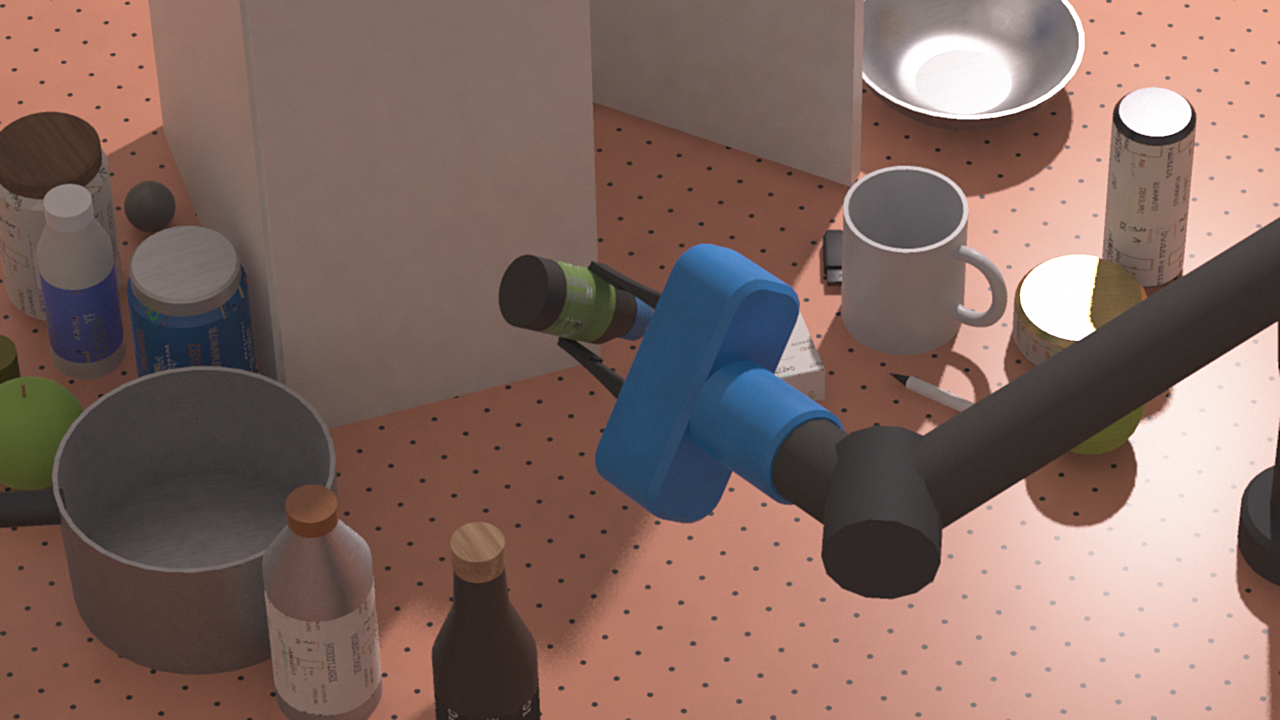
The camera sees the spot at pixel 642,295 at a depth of 279 cm.
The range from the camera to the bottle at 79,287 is 300 cm.
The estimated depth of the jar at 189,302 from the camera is 293 cm.
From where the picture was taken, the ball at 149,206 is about 312 cm away.
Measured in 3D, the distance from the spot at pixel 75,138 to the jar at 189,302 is 17 cm.
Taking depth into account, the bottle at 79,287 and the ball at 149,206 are 14 cm apart.
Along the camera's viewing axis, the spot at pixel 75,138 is 303 cm out.
